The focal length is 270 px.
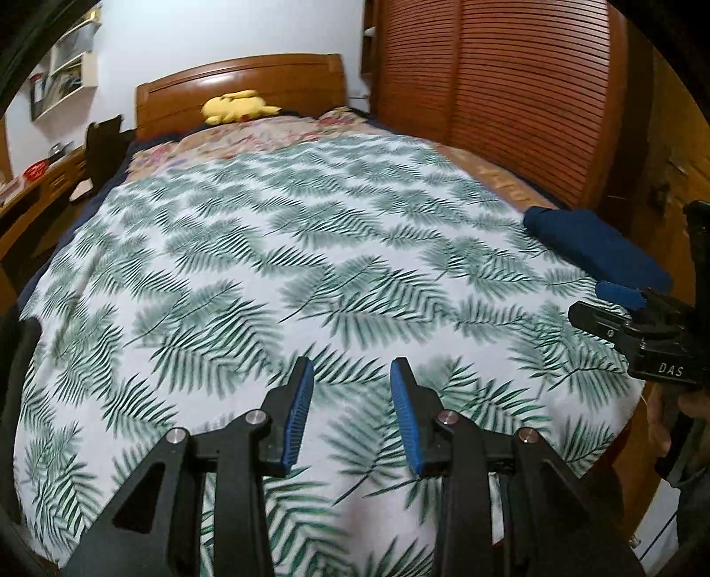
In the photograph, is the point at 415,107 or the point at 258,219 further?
the point at 415,107

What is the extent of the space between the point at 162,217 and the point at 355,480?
60.4 centimetres

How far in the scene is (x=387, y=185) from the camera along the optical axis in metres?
0.589

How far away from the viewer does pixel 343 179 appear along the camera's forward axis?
61.4 centimetres

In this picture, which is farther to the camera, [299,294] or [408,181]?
[408,181]

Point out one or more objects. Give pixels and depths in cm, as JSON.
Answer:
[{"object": "wooden headboard", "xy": [240, 84], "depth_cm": 124.0}, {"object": "yellow plush toy", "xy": [238, 107], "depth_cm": 119.6}]

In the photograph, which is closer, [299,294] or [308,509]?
[308,509]

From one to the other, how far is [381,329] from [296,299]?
0.344ft

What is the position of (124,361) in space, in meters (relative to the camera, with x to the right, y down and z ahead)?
(-0.253, 0.074, 0.217)

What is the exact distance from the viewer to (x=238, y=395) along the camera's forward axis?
0.212 metres

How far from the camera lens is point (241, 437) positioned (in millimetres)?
67

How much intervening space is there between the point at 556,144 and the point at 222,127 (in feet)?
5.116

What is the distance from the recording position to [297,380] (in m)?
0.100

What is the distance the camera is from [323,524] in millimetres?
133

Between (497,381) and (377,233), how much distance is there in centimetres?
29.7

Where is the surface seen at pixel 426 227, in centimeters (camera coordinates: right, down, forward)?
(12.9, -11.7, 45.3)

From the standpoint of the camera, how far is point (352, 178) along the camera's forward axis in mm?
615

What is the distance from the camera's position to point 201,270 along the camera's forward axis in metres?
0.346
